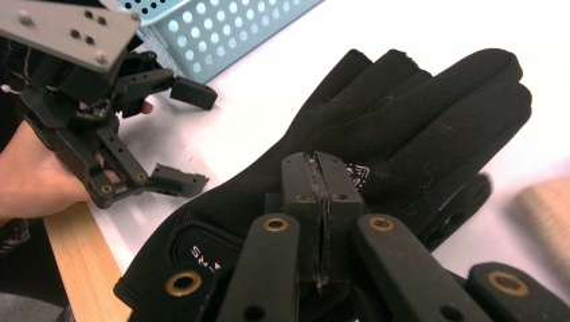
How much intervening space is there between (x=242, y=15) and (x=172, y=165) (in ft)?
0.538

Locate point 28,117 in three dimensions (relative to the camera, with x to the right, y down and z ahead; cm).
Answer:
(-16.2, -2.8, 18.4)

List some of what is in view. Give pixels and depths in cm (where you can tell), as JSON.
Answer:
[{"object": "basket", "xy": [222, 26], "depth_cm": 28.4}, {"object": "black gloves", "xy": [416, 114]}]

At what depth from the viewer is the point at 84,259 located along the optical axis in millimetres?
230

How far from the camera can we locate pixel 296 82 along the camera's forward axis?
277 mm

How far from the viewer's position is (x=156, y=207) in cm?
23.7

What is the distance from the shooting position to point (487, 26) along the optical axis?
0.838ft

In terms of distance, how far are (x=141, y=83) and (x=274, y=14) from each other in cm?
16.2

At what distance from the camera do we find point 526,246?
0.519 feet

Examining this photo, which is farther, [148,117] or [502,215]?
[148,117]

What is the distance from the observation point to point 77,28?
0.496ft

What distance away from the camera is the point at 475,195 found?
0.169 meters

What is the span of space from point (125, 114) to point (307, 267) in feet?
0.770

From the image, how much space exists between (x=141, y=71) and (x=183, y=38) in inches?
1.94

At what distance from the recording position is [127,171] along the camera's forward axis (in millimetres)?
195

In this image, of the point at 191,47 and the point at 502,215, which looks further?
the point at 191,47

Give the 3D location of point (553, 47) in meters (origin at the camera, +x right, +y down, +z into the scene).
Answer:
(0.210, -0.089, 0.226)

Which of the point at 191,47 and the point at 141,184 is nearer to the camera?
the point at 141,184
